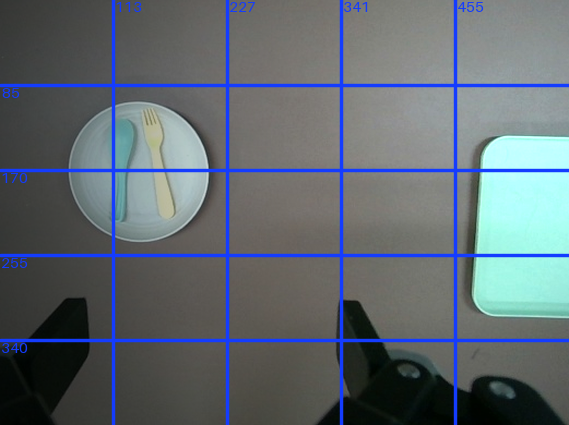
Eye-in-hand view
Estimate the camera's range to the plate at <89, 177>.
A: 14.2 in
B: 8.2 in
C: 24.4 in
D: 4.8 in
C

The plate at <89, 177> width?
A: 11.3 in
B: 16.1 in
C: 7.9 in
C

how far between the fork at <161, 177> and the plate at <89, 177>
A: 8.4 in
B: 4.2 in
B

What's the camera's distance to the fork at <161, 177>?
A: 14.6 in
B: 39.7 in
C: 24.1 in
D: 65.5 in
C

